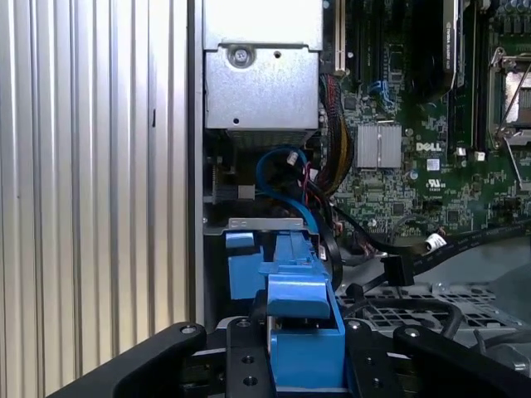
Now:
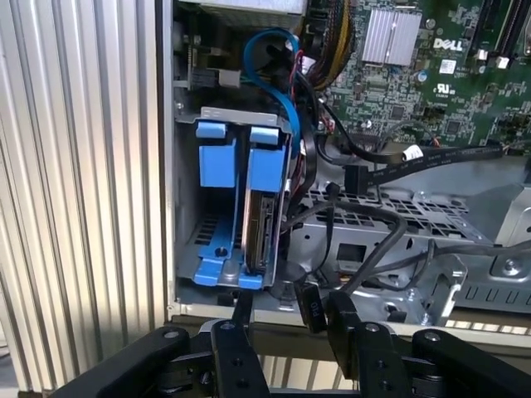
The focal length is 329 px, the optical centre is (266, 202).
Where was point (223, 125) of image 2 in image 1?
[251, 233]
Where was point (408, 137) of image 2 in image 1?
[413, 230]
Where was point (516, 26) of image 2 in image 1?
[480, 127]
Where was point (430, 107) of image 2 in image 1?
[427, 200]
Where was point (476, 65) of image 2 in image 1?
[457, 161]
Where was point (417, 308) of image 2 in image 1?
out of view
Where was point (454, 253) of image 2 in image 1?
[504, 343]
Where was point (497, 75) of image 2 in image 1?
[478, 167]
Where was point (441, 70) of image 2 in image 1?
[428, 168]
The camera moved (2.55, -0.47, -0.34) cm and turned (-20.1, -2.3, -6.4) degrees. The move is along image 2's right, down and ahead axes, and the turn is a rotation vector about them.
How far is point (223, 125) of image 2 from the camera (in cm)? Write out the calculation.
In image 1: (251, 233)
Lens distortion: small
Without the rotation = (251, 233) rotated by (20.1, 2.3, 6.4) degrees = (267, 115)
Parallax in x = 267 − 223 = 44 px
Pixels from centre = 267 − 266 = 1 px
Depth = (focal length × move right − pixels from centre × move ahead) / parallax = (329 × 2.55 − 1 × (-0.34)) / 44 = (838.95 − (-0.34)) / 44 = 839.29 / 44 = 19.1 cm
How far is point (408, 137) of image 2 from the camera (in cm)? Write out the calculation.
In image 1: (413, 230)
Lens distortion: small
Without the rotation = (413, 230) rotated by (20.1, 2.3, 6.4) degrees = (435, 130)
Parallax in x = 435 − 408 = 27 px
Pixels from centre = 435 − 266 = 169 px
Depth = (focal length × move right − pixels from centre × move ahead) / parallax = (329 × 2.55 − 169 × (-0.34)) / 27 = (838.95 − (-57.46)) / 27 = 896.41 / 27 = 33.2 cm
